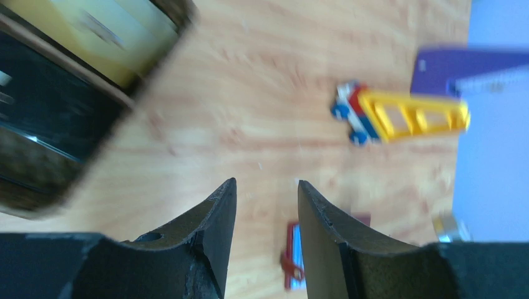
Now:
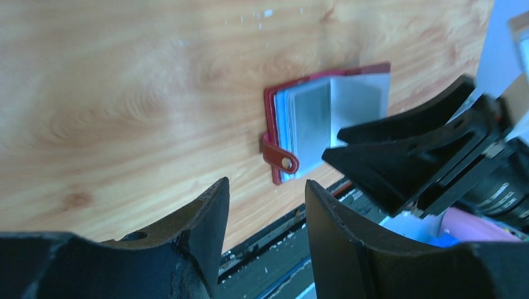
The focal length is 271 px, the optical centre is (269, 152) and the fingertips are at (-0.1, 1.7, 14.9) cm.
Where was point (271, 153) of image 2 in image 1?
[287, 264]
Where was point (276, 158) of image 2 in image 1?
[290, 268]
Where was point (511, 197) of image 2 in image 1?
out of view
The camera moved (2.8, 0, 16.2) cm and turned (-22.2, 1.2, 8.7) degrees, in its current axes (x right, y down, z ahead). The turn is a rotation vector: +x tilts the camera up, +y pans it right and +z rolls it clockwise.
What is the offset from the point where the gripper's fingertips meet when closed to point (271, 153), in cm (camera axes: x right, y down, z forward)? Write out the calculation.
Match in image 1: (287, 264)
Lens distortion: small, but the parallax is too slight for a reliable depth
Estimated depth ≈ 24.4 cm
Right of the camera = (x - centre x) * depth / focal length = (271 - 269) * 24.4 / 271 = 0.2 cm
Down from the camera = (y - centre y) * depth / focal length = (153 - 152) * 24.4 / 271 = 0.1 cm
Offset = (right, down, depth) - fingertips = (0.2, 0.1, 24.4) - (-0.1, 1.7, 14.9) = (0.3, -1.6, 9.5) cm
Between the fingers? no
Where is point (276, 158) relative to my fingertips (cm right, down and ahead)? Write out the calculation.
Match in image 1: (290, 268)
Lens distortion: small, but the parallax is too slight for a reliable depth
Estimated depth ≈ 24.2 cm
Right of the camera = (x - centre x) * depth / focal length = (276 - 269) * 24.2 / 271 = 0.6 cm
Down from the camera = (y - centre y) * depth / focal length = (158 - 152) * 24.2 / 271 = 0.5 cm
Offset = (right, down, depth) - fingertips = (0.6, 0.5, 24.2) - (-0.1, 1.7, 14.9) = (0.7, -1.2, 9.3) cm
Between the fingers? no
